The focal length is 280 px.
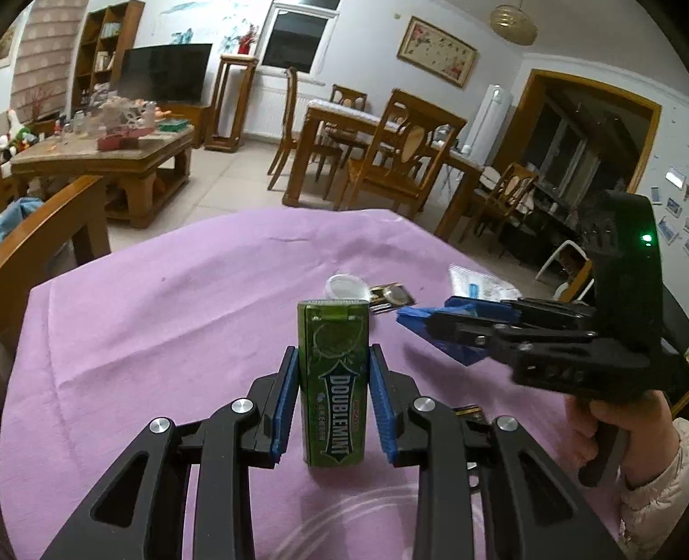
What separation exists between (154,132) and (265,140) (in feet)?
6.390

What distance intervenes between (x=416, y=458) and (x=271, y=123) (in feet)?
11.712

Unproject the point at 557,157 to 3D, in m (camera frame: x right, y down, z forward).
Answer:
(3.633, -2.094, 3.340)

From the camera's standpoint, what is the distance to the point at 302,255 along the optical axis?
0.259 metres

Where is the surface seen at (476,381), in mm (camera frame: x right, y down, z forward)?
(113, 85, 206)

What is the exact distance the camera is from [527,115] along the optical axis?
2.722 metres

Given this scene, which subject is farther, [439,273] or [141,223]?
[141,223]

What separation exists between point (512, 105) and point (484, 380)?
4.211 metres

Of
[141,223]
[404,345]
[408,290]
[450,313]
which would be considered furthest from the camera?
[141,223]

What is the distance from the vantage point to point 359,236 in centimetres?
31.7

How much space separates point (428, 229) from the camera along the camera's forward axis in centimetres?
248.2

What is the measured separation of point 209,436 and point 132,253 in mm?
199

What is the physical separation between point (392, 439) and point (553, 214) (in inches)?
162.29

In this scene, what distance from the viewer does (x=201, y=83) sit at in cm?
212.9

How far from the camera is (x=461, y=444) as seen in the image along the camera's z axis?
61 millimetres

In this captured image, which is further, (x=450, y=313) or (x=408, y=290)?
(x=408, y=290)

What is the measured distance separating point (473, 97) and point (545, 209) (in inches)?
68.36

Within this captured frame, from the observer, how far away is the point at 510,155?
314.5cm

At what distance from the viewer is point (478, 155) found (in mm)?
2984

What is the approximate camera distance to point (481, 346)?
5.61 inches

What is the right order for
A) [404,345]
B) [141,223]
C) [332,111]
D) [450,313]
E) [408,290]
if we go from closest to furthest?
[450,313] < [404,345] < [408,290] < [141,223] < [332,111]

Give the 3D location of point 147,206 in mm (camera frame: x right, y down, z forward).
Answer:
(-1085, -417, 1222)

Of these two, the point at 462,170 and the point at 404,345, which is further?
the point at 462,170
